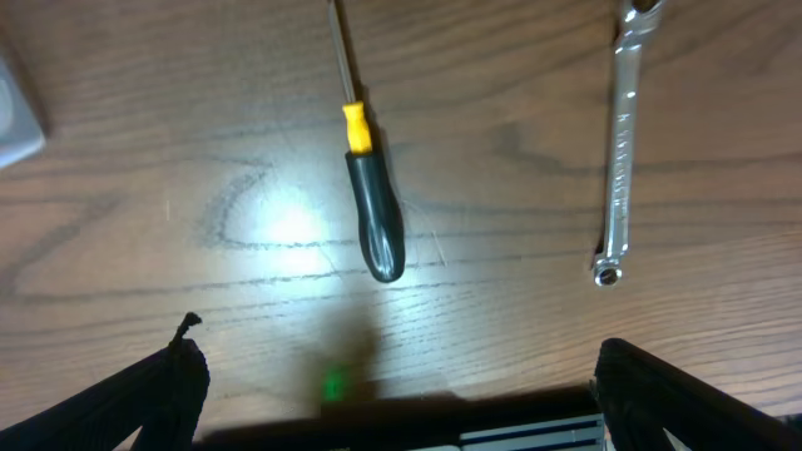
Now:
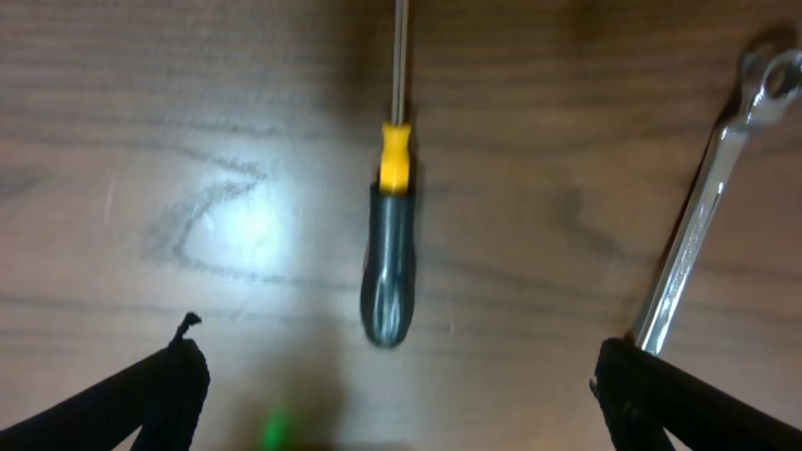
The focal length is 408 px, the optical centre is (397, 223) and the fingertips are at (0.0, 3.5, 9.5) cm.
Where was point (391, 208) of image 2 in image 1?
[363, 167]
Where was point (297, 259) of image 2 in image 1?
[310, 225]
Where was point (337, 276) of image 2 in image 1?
[343, 232]
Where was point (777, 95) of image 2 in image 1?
[645, 8]
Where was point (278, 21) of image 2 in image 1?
[253, 49]
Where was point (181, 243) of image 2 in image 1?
[222, 229]
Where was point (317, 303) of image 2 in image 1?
[333, 259]
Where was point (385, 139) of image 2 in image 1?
[346, 116]
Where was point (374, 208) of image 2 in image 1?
[351, 171]
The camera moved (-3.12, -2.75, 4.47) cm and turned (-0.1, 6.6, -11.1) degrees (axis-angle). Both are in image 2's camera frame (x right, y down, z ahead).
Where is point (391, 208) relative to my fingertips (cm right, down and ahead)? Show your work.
Same point in image 1: (363, 167)
Lens distortion: small
Without the rotation = (363, 167) rotated by (0.1, -6.6, 11.1) degrees = (327, 155)
Disparity in x = 327 - 391 = -64 px
Pixels from centre = 327 - 397 = -70 px
Depth = (focal length * move right - pixels from centre * move ahead) / disparity = (408 * (-3.12) - (-70) * 4.47) / (-64) = (-1272.96 - (-312.9)) / (-64) = -960.06 / (-64) = 15.0 cm
Right of the camera = (x - centre x) * depth / focal length = (391 - 397) * 15.0 / 408 = -0.2 cm
Down from the camera = (y - centre y) * depth / focal length = (208 - 223) * 15.0 / 408 = -0.6 cm
From the fingertips = (right, down, depth) - fingertips = (-0.2, -0.6, 15.0) - (0.0, 3.5, 9.5) = (-0.2, -4.1, 5.5) cm
Between the fingers? no
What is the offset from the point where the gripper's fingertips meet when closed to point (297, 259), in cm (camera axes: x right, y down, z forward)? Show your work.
Same point in image 1: (310, 225)
Lens distortion: small
Without the rotation = (310, 225) rotated by (0.1, -6.6, 11.1) degrees = (261, 202)
Disparity in y = 202 - 259 = -57 px
Pixels from centre = 202 - 223 = -21 px
Depth = (focal length * move down - pixels from centre * move ahead) / disparity = (408 * (-2.75) - (-21) * 4.47) / (-57) = (-1122 - (-93.87)) / (-57) = -1028.13 / (-57) = 18.0 cm
Right of the camera = (x - centre x) * depth / focal length = (297 - 397) * 18.0 / 408 = -4.4 cm
Down from the camera = (y - centre y) * depth / focal length = (259 - 223) * 18.0 / 408 = 1.6 cm
From the fingertips = (right, down, depth) - fingertips = (-4.4, 1.6, 18.0) - (0.0, 3.5, 9.5) = (-4.4, -1.9, 8.5) cm
Between the fingers? no
